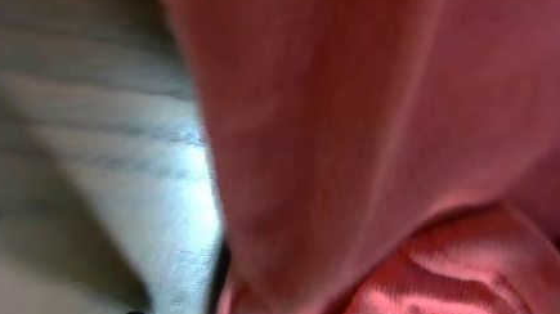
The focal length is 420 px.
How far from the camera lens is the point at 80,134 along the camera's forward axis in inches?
2.83

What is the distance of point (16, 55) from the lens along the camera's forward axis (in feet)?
0.208

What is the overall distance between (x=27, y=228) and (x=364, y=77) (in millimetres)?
67

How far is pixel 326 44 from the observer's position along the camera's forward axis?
0.062 meters

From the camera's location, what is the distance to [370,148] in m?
0.068

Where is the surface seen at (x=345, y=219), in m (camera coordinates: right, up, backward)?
(0.012, -0.011, -0.075)

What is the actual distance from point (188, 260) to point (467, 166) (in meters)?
0.061

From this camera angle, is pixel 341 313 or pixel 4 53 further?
pixel 341 313

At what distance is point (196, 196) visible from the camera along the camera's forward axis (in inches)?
3.24

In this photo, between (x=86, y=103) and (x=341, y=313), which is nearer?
(x=86, y=103)

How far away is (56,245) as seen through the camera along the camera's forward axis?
84 millimetres

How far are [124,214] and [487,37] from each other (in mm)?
70

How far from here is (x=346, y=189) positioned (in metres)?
0.072

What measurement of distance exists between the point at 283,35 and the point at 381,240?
0.142 feet

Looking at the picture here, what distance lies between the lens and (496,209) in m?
0.078

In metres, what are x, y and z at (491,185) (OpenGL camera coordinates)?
(0.040, -0.005, -0.075)

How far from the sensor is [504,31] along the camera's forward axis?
0.060 metres

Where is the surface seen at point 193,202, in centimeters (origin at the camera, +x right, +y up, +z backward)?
(-1.7, -0.9, -8.3)

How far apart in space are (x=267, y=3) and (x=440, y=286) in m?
0.064
